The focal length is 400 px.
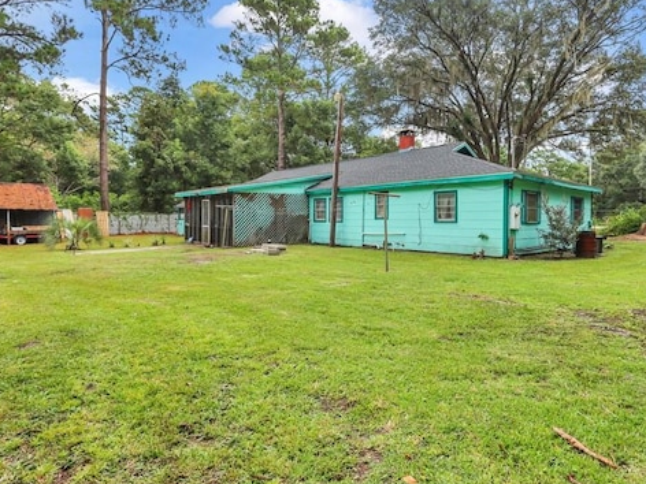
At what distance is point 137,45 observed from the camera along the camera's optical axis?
19.9m

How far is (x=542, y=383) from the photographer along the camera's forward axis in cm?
257

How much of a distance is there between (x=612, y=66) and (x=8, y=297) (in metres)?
21.5

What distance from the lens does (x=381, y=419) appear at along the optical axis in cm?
222

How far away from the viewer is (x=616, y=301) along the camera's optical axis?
4.67 meters

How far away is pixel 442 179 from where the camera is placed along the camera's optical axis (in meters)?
10.6

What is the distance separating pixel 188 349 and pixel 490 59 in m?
20.1

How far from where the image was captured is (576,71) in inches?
661

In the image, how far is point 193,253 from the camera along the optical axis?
11063mm

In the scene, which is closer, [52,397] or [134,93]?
[52,397]

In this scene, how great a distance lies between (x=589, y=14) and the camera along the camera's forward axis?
1510 cm

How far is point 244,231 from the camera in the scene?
13.3 meters

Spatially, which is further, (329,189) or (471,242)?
(329,189)

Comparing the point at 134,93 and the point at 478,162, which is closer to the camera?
the point at 478,162

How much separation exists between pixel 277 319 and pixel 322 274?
3.06m

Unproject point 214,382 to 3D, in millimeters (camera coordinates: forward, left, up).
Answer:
(2778, 704, -923)

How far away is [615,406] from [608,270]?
664cm

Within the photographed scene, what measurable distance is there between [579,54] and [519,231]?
11.9 metres

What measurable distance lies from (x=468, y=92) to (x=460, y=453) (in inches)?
797

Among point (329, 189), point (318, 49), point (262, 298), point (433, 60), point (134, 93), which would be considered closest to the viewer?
point (262, 298)

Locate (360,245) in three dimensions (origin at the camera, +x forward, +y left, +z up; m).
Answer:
(13.09, -1.30, -0.09)

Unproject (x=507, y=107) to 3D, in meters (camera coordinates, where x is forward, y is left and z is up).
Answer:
(19.11, -9.41, 6.88)

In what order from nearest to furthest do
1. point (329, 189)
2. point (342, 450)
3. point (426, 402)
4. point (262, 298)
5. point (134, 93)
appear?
point (342, 450) < point (426, 402) < point (262, 298) < point (329, 189) < point (134, 93)
